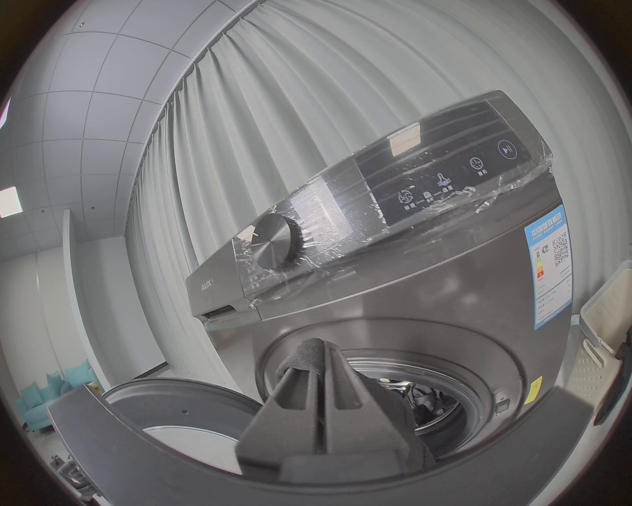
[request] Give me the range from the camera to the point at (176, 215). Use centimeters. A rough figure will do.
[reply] The camera is 99 cm from the point at (176, 215).
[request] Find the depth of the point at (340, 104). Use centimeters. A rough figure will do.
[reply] Maybe 54 cm.
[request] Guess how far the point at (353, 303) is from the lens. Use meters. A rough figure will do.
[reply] It's roughly 0.16 m from the lens.
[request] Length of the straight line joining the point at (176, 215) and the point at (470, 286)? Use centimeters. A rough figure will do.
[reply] Somewhere around 145 cm.
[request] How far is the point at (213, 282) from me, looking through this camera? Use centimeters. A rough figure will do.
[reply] 25 cm.
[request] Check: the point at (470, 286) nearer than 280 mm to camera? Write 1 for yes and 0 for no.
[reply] 1
